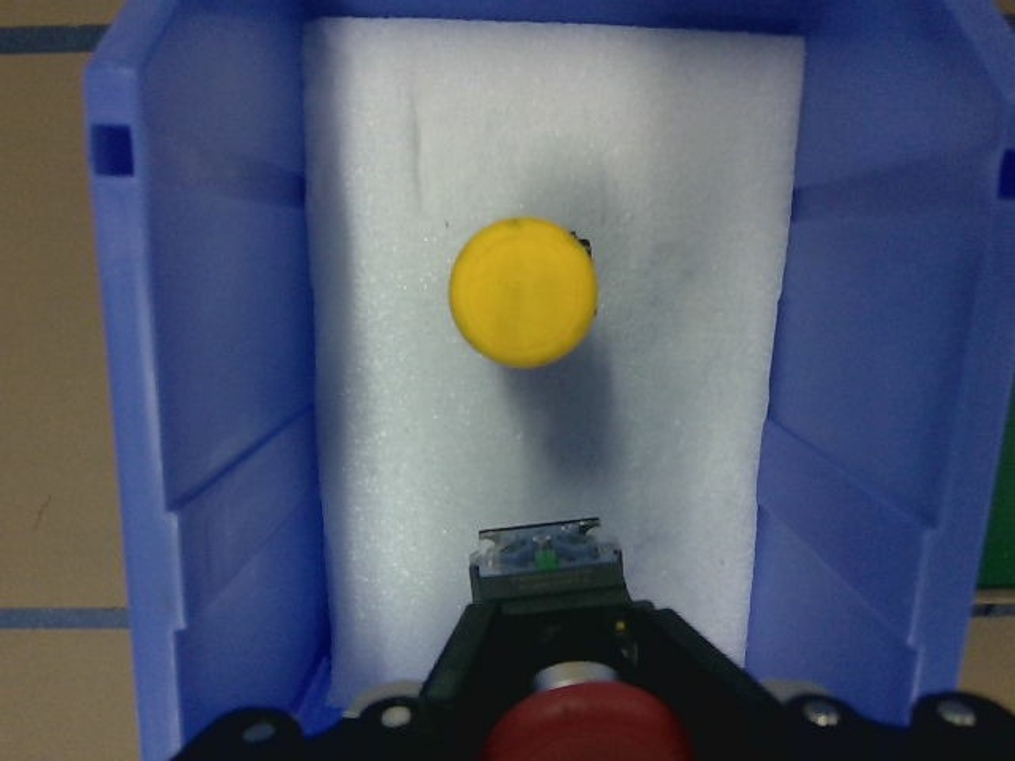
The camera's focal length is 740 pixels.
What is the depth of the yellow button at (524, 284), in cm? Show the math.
Physical span ≈ 3.8 cm
Endpoints: (524, 217), (524, 367)
Span in the image = 367 - 217 = 150 px
Depth = focal length · physical span / span in the image = 740 · 3.8 / 150 = 18.7 cm
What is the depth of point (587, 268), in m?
0.187
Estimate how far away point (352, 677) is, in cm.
28.8
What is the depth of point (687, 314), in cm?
26.4
